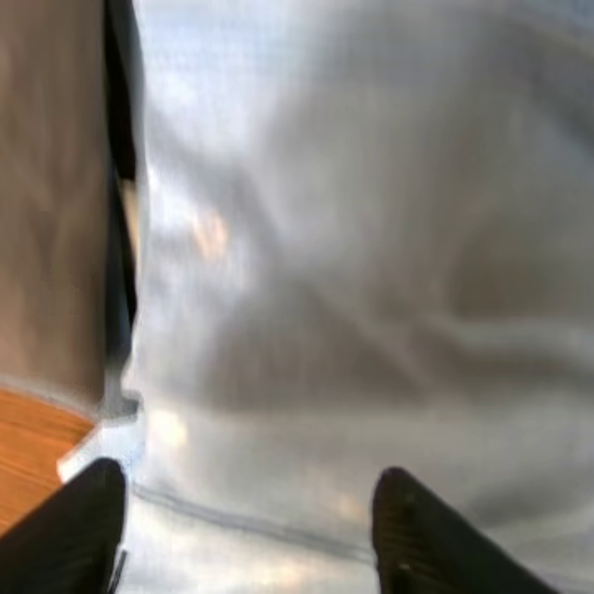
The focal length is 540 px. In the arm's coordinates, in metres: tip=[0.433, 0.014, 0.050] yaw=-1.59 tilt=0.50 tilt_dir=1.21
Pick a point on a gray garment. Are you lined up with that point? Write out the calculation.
Gray garment: pixel (461, 273)
Where the gripper would land: (343, 375)
Error right in the image: about 0.025 m
Error up in the image: about 0.031 m
Image right, in the arm's axes = (cos(yaw), sin(yaw)) = (cos(-1.59), sin(-1.59)) = (-0.019, -1.000)
Image up, in the arm's axes = (-sin(yaw), cos(yaw)) = (1.000, -0.019)
Move = error right * image right + error up * image up = 0.025 * (-0.019, -1.000) + 0.031 * (1.000, -0.019) = (0.031, -0.026) m
New position = tip + move = (0.433, 0.014) + (0.031, -0.026) = (0.464, -0.012) m
Length of the move = sqrt(0.031^2 + (-0.026)^2) = 0.040 m
Lined up (within 0.02 m)? 0.040 >= 0.02, so no
